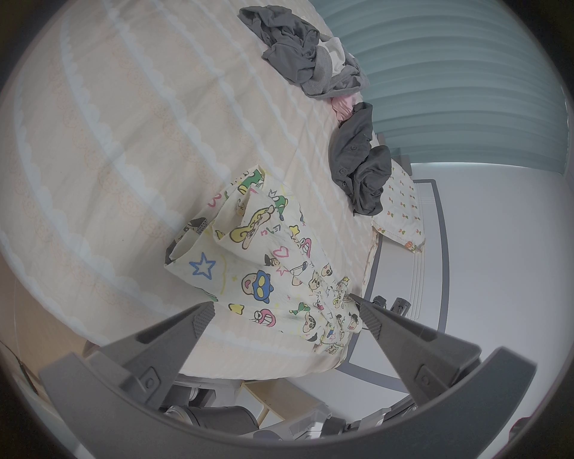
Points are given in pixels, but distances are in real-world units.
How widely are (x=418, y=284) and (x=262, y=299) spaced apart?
0.908m

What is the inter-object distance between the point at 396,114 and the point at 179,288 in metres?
1.662

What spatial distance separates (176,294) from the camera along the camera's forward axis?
0.442 feet

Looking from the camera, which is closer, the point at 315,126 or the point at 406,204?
the point at 315,126

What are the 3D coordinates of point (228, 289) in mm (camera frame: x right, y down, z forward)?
(-62, 64, 155)

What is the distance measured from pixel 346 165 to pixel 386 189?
0.637m

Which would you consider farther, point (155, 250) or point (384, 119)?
point (384, 119)

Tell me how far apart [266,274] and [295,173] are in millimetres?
177

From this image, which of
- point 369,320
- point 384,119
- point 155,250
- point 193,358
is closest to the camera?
point 369,320

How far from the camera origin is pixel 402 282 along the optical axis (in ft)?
2.350

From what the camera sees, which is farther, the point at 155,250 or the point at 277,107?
the point at 277,107

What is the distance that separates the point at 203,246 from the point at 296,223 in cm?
14.1

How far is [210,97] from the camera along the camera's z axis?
14.3cm

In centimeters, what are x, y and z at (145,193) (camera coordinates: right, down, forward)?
(-12.9, -3.3, 10.9)

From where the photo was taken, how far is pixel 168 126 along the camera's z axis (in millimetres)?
116

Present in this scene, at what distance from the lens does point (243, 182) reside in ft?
0.584

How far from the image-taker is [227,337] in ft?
0.587

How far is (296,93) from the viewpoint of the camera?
0.266m

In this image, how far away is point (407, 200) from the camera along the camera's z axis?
856 mm

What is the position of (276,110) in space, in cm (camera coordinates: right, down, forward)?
(-1.7, -20.6, 22.6)

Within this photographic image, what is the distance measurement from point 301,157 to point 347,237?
297mm

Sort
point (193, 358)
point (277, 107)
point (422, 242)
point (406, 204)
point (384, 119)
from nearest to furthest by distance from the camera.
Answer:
point (193, 358), point (277, 107), point (422, 242), point (406, 204), point (384, 119)

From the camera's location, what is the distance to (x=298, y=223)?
242 mm
